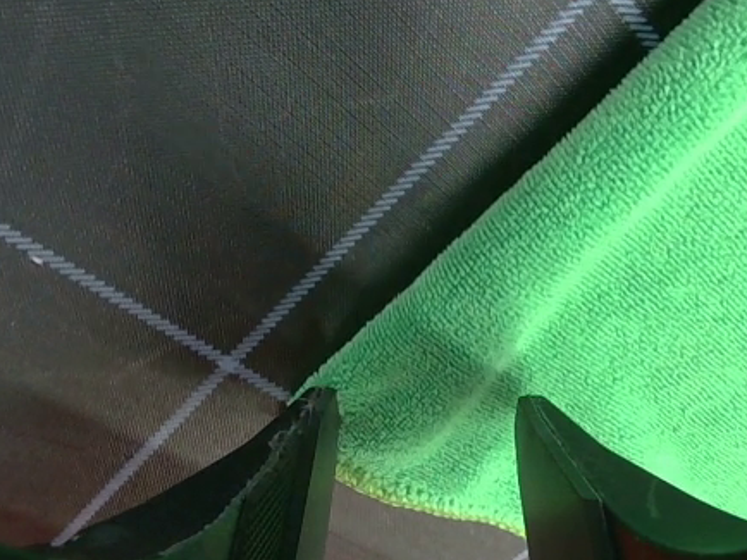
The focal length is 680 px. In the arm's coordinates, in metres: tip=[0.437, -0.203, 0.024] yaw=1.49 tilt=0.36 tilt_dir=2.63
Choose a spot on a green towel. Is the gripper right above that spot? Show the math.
Green towel: at (739, 276)
Spot straight below the gripper: (425, 401)
Offset right in the image ≈ 0.070 m
Offset up in the image ≈ 0.024 m
Image right, in the arm's axes = (cos(yaw), sin(yaw)) = (cos(1.49), sin(1.49)) = (0.081, 0.997)
Image up, in the arm's axes = (-sin(yaw), cos(yaw)) = (-0.997, 0.081)
Move = offset right · image right + offset up · image up = 0.070 · (0.081, 0.997) + 0.024 · (-0.997, 0.081) = (-0.018, 0.072) m
New position = tip + move = (0.437, -0.203) + (-0.018, 0.072) = (0.419, -0.131) m
Length of the move = √((-0.018)² + 0.072²) = 0.074 m
Lined up (within 0.02 m)? 0.074 ≥ 0.02, so no
